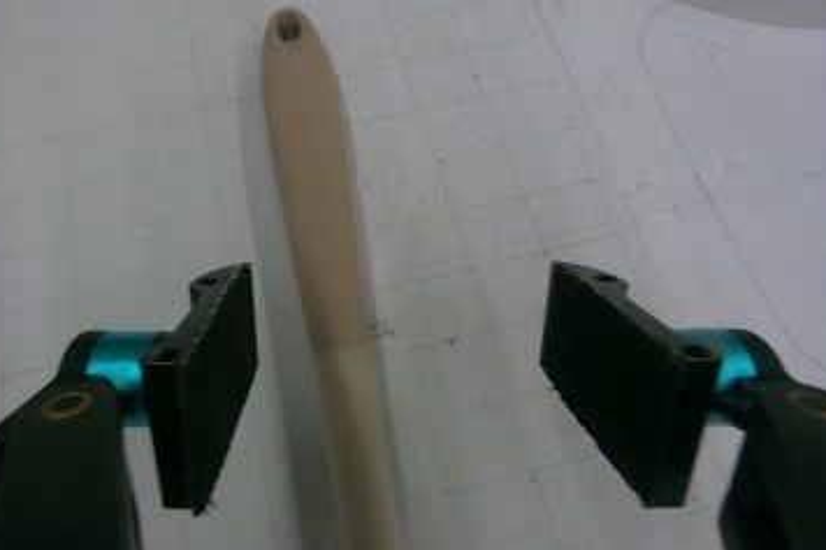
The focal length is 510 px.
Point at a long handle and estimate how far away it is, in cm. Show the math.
Position in the image: (305, 121)
Endpoints: (300, 288), (360, 279)
Size in the image = √((360 - 300)² + (288 - 279)²) = 61 px
Real size ≈ 1.7 cm
Distance from the camera = focal length · real size / size in the image = 510 · 1.7 / 61 = 14.2 cm
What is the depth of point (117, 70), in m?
0.180
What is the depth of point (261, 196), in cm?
16.1
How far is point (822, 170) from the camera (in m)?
0.157
